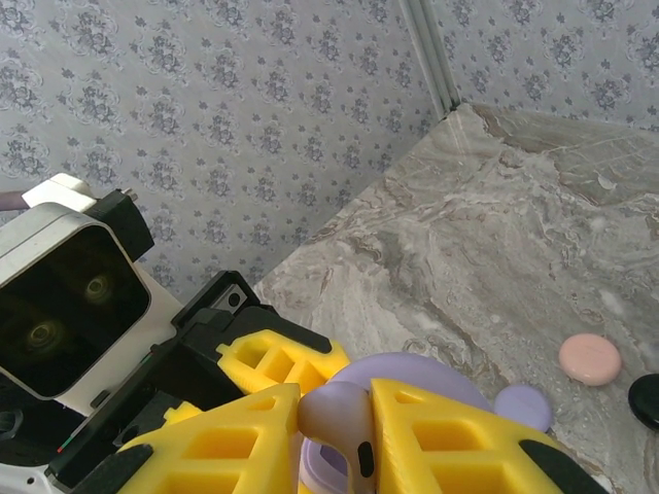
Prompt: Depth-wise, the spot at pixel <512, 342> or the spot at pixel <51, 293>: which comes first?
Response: spot at pixel <51, 293>

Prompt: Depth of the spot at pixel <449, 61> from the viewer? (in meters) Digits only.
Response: 0.769

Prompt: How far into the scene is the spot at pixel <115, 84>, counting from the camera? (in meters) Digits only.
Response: 0.545

